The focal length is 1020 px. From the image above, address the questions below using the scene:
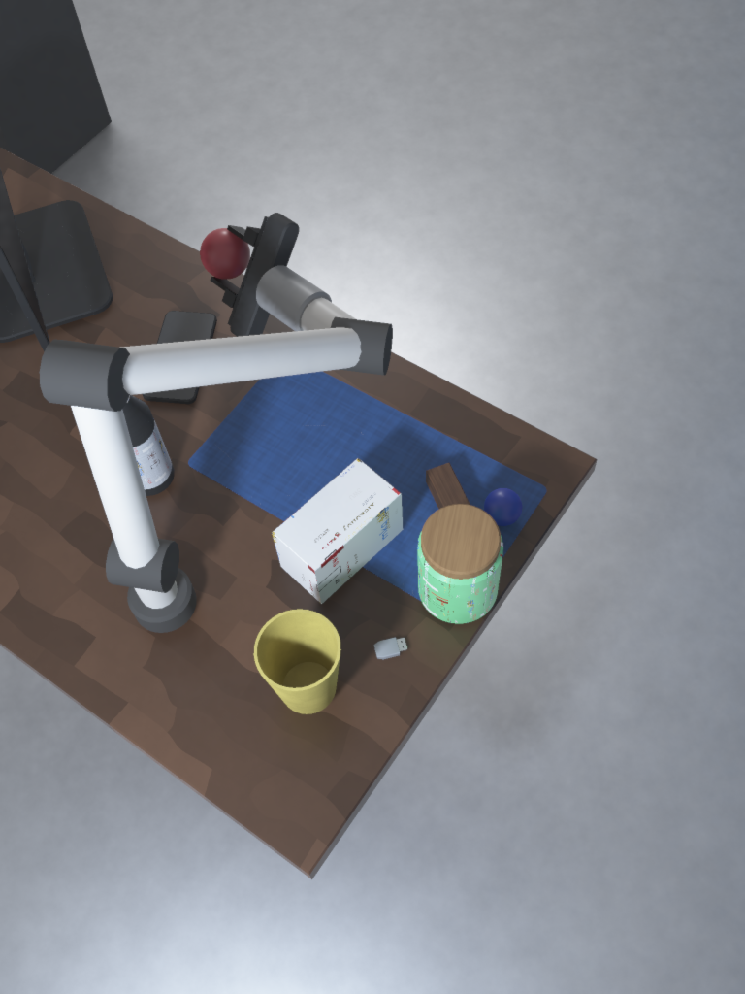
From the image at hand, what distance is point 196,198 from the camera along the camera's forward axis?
7.723 feet

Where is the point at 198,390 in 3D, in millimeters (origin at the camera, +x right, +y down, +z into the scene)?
(-218, -133, 1272)

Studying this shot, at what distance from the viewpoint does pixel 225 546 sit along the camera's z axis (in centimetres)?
116.1

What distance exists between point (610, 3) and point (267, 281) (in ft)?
6.631

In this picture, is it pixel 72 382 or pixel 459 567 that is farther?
pixel 459 567

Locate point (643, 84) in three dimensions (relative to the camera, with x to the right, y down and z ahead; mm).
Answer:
(661, -1004, 2481)

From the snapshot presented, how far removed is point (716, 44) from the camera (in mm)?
2545

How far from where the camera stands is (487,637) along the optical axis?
5.814ft

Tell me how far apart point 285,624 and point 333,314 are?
0.321 metres

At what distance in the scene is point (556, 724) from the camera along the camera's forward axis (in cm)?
168.8

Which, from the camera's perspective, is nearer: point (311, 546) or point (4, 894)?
point (311, 546)

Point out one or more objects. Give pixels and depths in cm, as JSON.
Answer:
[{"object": "jar", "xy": [459, 563], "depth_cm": 100.1}, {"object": "ball", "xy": [503, 506], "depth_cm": 112.4}]

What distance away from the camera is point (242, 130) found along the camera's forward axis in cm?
246.5

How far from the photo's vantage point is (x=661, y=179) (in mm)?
2316

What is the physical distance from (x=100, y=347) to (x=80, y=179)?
176.1 cm

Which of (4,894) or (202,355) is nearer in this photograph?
(202,355)

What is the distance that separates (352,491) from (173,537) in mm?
228

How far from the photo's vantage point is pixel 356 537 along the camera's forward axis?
107.4 centimetres
